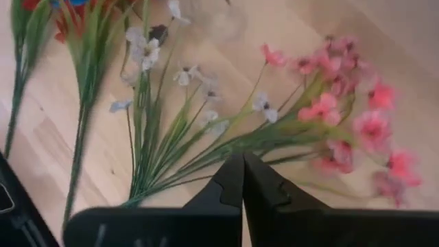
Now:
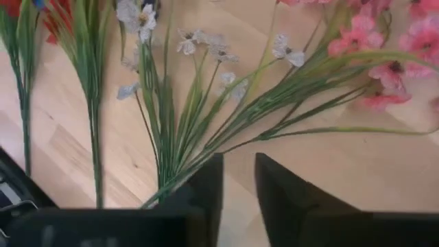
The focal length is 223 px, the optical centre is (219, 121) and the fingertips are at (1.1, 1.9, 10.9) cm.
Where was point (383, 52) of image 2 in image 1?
[339, 129]
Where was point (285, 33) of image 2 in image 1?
[267, 91]
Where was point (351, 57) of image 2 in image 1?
[315, 126]
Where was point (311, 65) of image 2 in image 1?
[281, 124]
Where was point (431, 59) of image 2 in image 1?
[374, 143]
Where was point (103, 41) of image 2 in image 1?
[108, 52]
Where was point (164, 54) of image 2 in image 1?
[161, 78]
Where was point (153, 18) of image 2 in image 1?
[157, 52]
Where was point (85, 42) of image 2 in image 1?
[91, 49]
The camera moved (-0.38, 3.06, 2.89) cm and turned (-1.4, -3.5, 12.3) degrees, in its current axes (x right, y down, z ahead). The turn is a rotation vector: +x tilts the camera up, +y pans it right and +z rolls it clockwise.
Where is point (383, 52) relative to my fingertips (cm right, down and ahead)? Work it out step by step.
In image 1: (339, 129)
Lens distortion: small
Without the rotation = (339, 129) rotated by (1.4, 3.5, -12.3) degrees = (356, 96)
Parallax in y = 96 − 52 = 44 px
Pixels from centre = 96 − 121 = -25 px
Depth = (focal length × move down − pixels from centre × move ahead) / parallax = (223 × 3.06 − (-25) × 2.89) / 44 = (682.38 − (-72.25)) / 44 = 754.63 / 44 = 17.2 cm
Right of the camera ≈ 12.8 cm
Down from the camera ≈ -5.4 cm
From the fingertips = (right, down, depth) − fingertips = (12.8, -5.4, 17.2) − (1.1, 1.9, 10.9) = (11.7, -7.3, 6.3) cm
Would closing now pinch that exact spot? no
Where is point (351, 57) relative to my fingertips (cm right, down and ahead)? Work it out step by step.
In image 1: (315, 126)
Lens distortion: small
Without the rotation = (315, 126) rotated by (1.4, 3.5, -12.3) degrees = (330, 98)
Parallax in y = 98 − 57 = 41 px
Pixels from centre = 98 − 121 = -23 px
Depth = (focal length × move down − pixels from centre × move ahead) / parallax = (223 × 3.06 − (-23) × 2.89) / 41 = (682.38 − (-66.47)) / 41 = 748.85 / 41 = 18.3 cm
Right of the camera = (x − centre x) × depth / focal length = (351 − 219) × 18.3 / 223 = 10.8 cm
Down from the camera = (y − centre y) × depth / focal length = (57 − 121) × 18.3 / 223 = -5.3 cm
From the fingertips = (right, down, depth) − fingertips = (10.8, -5.3, 18.3) − (1.1, 1.9, 10.9) = (9.7, -7.2, 7.4) cm
Would closing now pinch that exact spot? no
